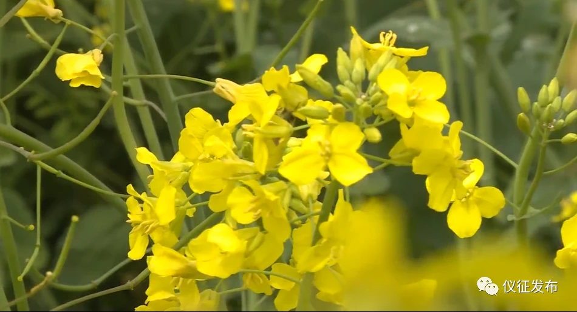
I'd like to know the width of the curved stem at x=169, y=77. Approximately 0.1 cm
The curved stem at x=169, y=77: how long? Approximately 2.3 cm
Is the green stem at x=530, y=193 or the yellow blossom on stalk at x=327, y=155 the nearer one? The yellow blossom on stalk
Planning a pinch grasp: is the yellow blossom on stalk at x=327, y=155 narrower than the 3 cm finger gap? Yes
